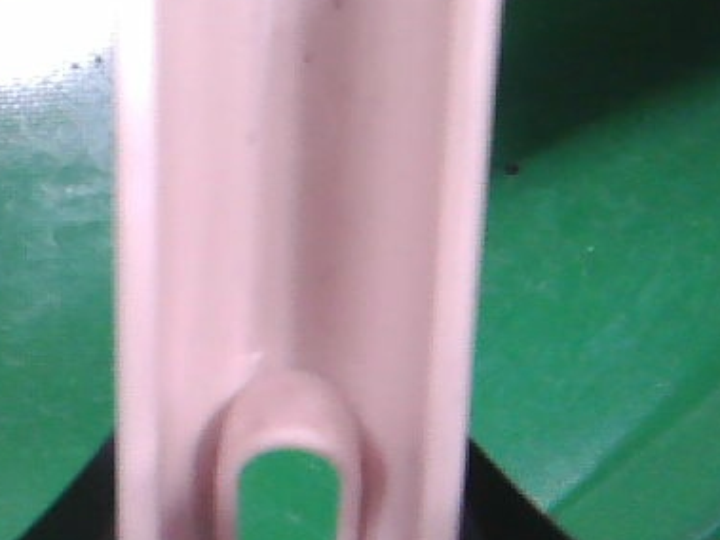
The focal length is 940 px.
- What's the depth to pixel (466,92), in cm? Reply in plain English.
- The depth of pixel (466,92) is 11.2 centimetres.
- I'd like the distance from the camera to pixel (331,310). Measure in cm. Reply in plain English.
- In this image, the depth of pixel (331,310) is roughly 11.4 centimetres.
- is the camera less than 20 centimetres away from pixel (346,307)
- yes
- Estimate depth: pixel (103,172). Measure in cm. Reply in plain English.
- In camera coordinates, pixel (103,172) has a depth of 17.2 centimetres.
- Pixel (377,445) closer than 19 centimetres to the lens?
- yes
